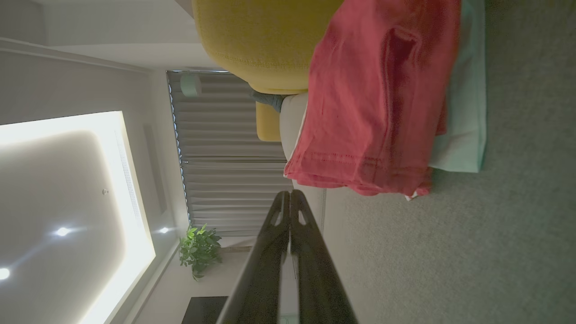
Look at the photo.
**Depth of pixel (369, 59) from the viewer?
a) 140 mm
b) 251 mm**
a

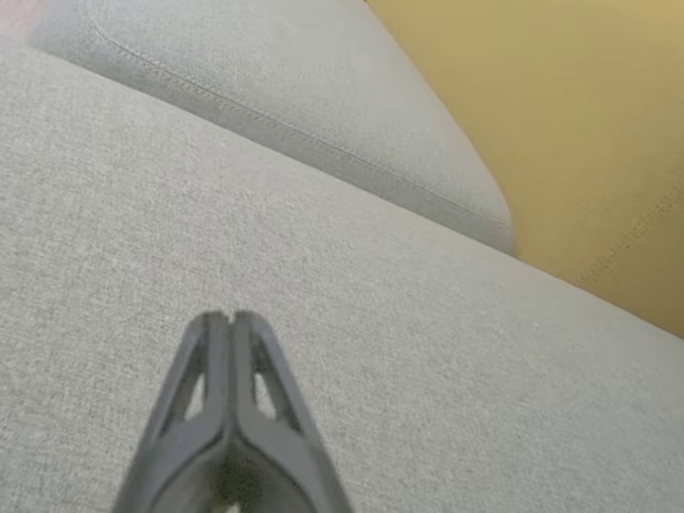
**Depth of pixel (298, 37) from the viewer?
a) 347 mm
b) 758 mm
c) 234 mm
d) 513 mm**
b

